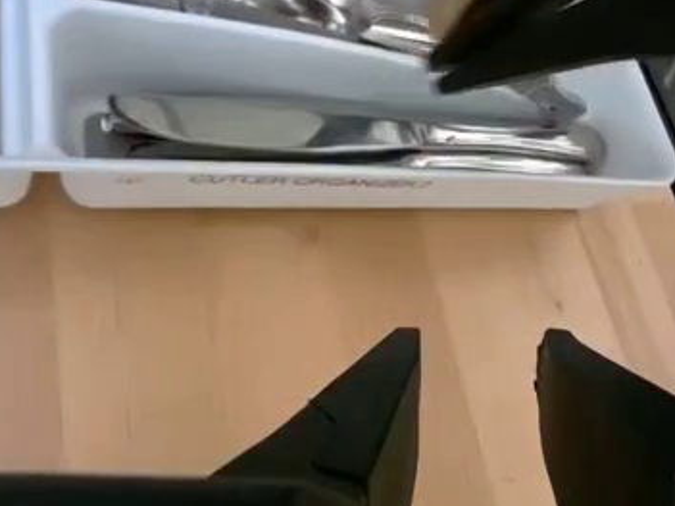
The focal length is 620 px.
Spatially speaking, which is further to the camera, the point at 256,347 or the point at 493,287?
the point at 493,287

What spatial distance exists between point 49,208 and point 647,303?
0.271 m

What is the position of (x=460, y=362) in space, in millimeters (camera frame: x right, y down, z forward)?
(50, 44, 248)

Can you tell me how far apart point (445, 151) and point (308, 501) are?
23.2cm

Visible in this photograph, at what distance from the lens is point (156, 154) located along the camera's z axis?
219 millimetres

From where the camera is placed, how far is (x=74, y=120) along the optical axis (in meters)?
0.209

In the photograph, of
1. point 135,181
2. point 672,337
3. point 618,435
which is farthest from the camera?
point 672,337

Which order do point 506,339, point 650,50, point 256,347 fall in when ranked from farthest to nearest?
point 506,339, point 256,347, point 650,50

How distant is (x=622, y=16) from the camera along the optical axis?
12.9 centimetres

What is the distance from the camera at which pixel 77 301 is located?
20.6cm

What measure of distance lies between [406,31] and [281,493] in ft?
0.876

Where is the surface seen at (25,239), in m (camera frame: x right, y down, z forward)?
(-0.098, -0.004, 0.208)

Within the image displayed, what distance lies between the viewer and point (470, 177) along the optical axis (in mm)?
235

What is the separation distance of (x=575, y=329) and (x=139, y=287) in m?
0.188

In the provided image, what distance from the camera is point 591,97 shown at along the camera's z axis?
313mm

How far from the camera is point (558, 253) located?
29.4 centimetres

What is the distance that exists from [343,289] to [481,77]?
0.109m

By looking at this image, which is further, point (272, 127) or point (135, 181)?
point (272, 127)

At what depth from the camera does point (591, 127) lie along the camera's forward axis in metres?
0.305

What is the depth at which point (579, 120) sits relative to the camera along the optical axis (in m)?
0.305

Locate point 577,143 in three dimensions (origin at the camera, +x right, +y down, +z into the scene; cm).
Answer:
(11.9, -5.5, 29.8)

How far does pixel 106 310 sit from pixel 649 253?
0.875 ft

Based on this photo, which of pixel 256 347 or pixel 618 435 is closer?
pixel 618 435
